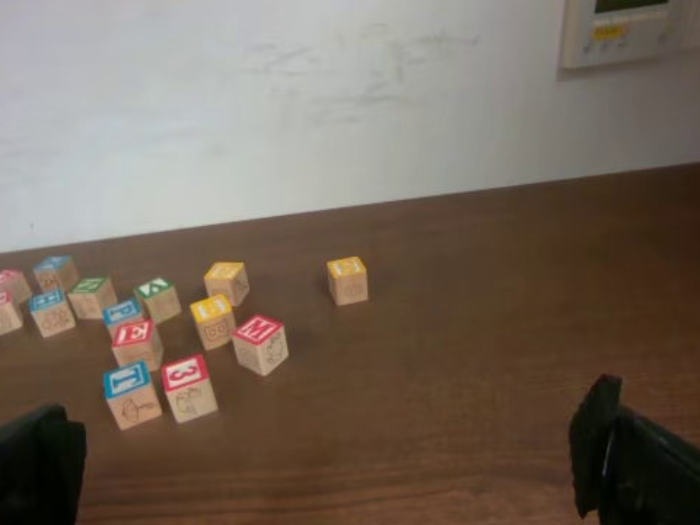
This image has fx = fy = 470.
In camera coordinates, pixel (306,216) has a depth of 614 millimetres.
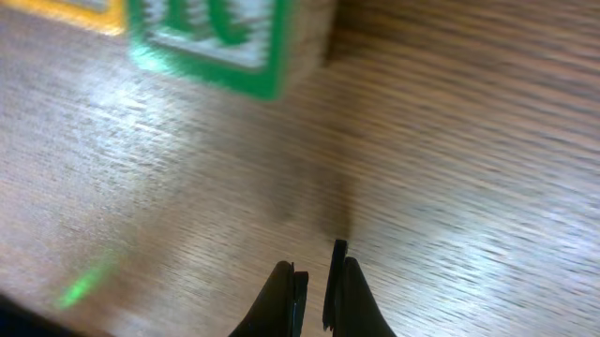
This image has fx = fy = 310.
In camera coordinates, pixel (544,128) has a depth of 68 millimetres.
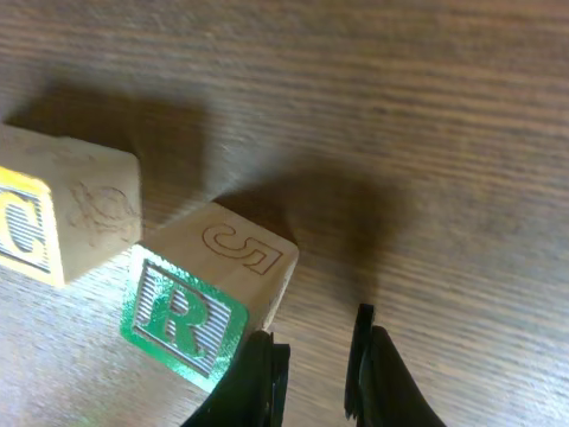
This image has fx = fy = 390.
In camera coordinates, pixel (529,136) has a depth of 74 millimetres.
